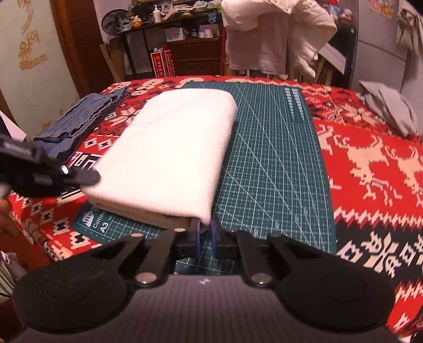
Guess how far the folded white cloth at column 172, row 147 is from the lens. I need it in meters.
around 0.192 metres

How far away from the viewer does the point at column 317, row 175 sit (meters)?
around 0.218 metres

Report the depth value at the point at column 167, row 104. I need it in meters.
around 0.271 metres

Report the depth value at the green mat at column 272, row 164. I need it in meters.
around 0.242 metres

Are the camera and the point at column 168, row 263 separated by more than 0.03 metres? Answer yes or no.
yes

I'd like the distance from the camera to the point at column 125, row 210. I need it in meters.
around 0.183 metres

